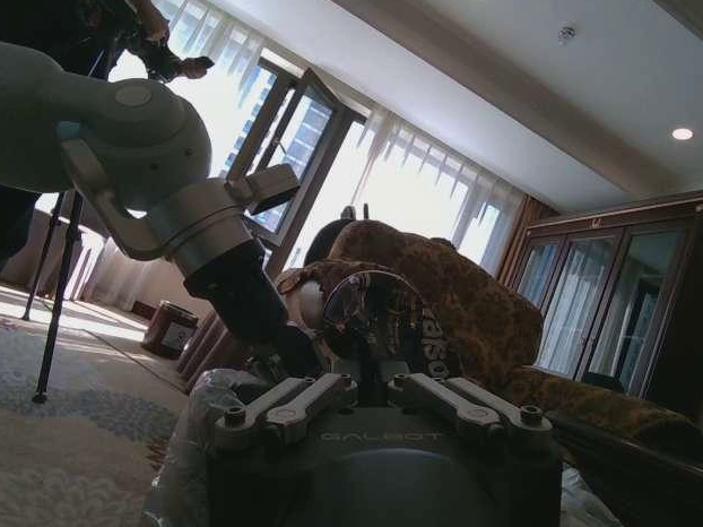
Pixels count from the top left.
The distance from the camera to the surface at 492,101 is 10ft.
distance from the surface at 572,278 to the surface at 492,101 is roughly 5ft
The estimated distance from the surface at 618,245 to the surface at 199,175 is 10ft.
